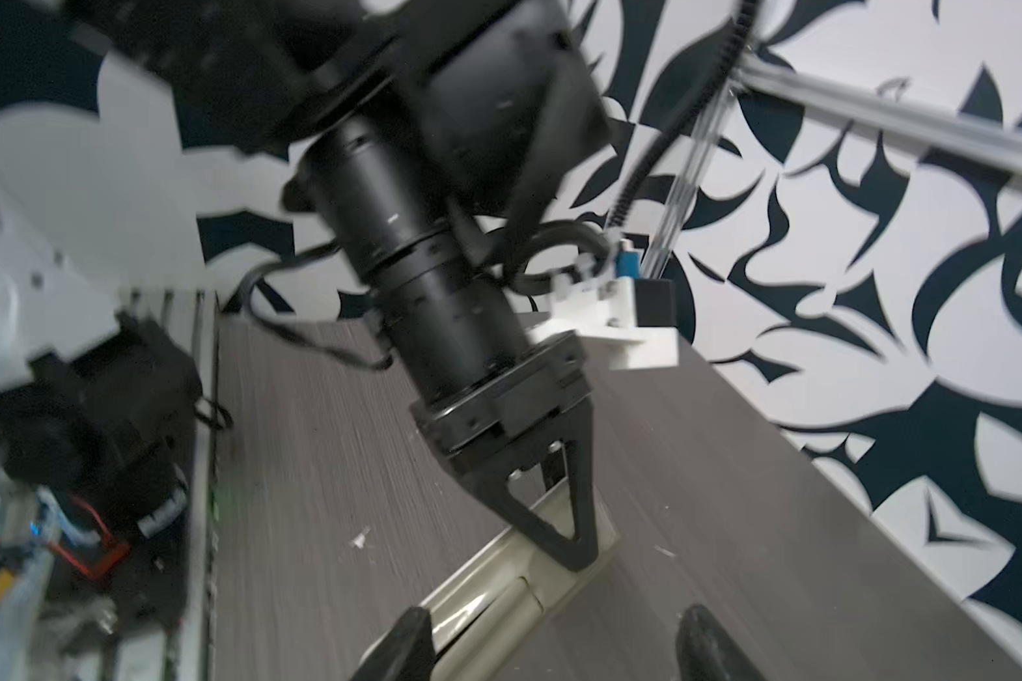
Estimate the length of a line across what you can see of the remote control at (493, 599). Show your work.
Actual size ≈ 4.3 cm
Endpoints: (460, 567), (528, 634)
Size in pixels = √((528 - 460)² + (634 - 567)²) = 95 px
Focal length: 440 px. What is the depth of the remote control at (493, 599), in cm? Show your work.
Depth = focal length · actual size / size in pixels = 440 · 4.3 / 95 = 19.9 cm
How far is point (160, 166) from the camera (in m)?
0.48
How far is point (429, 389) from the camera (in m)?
0.18
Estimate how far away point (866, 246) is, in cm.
60.5
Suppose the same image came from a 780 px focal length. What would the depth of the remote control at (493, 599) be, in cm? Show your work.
Depth = focal length · actual size / size in pixels = 780 · 4.3 / 95 = 35.3 cm
